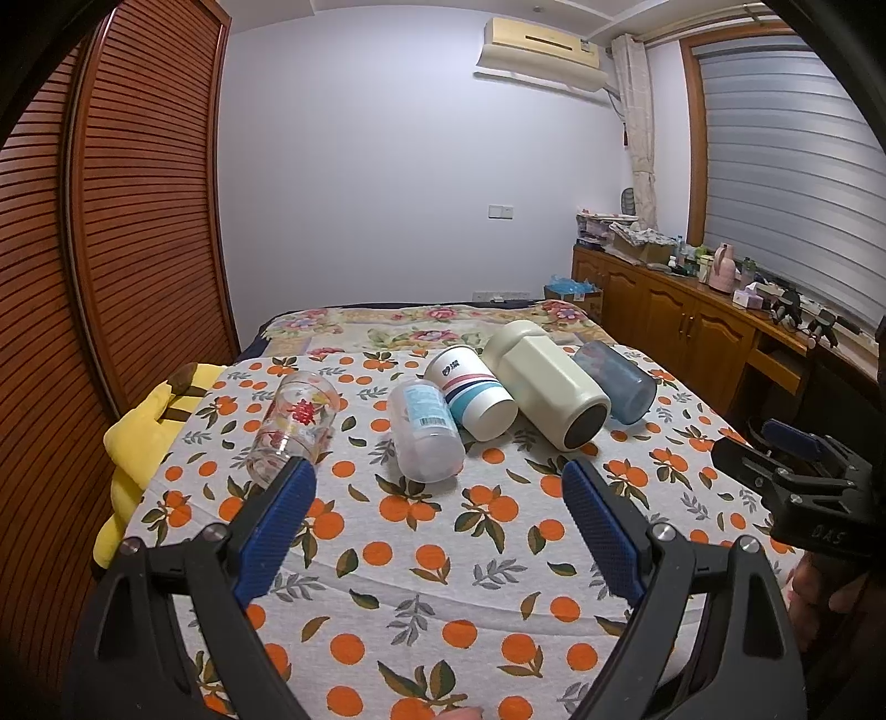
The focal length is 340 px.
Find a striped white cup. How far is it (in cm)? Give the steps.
Location: (475, 390)
Opposite edges: (440, 353), (502, 433)
Apparent span = √((502 − 440)² + (433 − 353)²) = 101 px
Real span ≈ 10.1 cm
Distance from the camera = focal length × real span / apparent span = 340 × 10.1 / 101 = 34.0 cm
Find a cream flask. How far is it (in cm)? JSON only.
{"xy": [547, 384], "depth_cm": 30.2}
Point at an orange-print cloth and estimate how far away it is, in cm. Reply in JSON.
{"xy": [420, 560], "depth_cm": 20.7}
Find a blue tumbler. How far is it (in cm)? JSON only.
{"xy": [615, 380], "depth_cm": 34.2}
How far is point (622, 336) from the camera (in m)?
1.81
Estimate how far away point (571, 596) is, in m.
0.18
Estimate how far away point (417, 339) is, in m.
1.22
